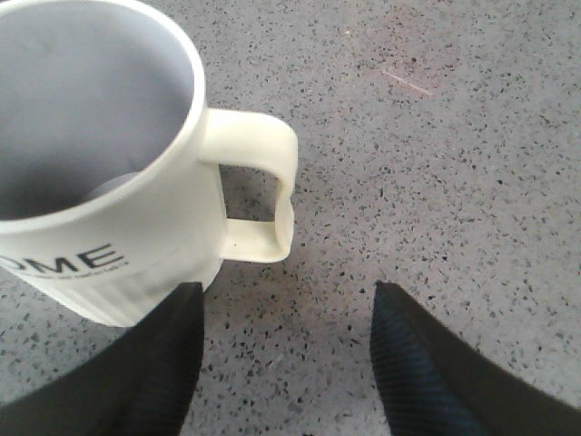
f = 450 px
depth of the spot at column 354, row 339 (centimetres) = 18.1
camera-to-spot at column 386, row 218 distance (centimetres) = 20.9
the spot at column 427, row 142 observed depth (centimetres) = 23.0
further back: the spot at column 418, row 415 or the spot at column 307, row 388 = spot at column 307, row 388
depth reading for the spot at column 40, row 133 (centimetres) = 16.9
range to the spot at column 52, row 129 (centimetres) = 17.2
